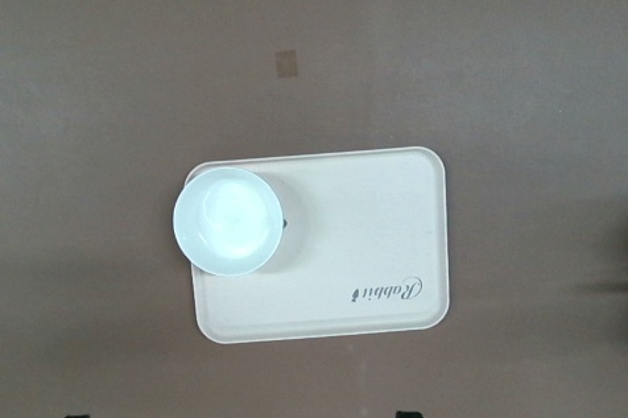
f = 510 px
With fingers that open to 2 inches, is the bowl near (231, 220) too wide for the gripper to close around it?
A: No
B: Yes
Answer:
B
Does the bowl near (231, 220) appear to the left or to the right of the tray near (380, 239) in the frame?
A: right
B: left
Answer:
B
